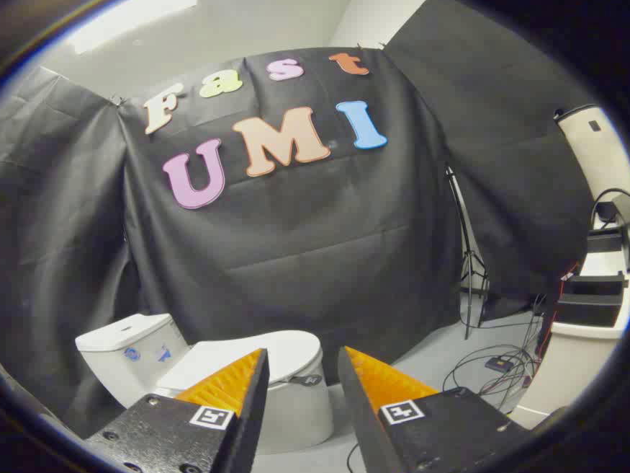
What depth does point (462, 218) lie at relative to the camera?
1.064 m

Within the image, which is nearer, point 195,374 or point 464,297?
point 195,374

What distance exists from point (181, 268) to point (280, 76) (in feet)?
3.879

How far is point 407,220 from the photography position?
2.913 ft

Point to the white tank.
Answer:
(130, 353)

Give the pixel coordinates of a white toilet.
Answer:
(299, 407)

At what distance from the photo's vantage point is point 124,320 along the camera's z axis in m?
0.427

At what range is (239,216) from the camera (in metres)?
0.838

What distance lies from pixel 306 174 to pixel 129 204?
817mm

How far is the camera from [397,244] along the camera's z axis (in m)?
0.877

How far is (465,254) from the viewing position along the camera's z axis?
3.622 feet

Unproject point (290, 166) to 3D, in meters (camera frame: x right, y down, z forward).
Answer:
(-0.094, -0.319, 0.876)

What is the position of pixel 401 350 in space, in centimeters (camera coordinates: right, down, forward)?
(40.3, 58.9, 88.8)

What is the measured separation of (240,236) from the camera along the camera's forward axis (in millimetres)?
829

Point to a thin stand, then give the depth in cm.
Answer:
(469, 270), 108.0 cm

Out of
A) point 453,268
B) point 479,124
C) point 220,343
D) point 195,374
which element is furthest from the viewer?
point 453,268

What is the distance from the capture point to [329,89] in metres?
0.933

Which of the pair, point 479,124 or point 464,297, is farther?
point 464,297

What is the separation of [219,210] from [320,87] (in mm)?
848

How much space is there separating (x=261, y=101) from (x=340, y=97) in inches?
14.94
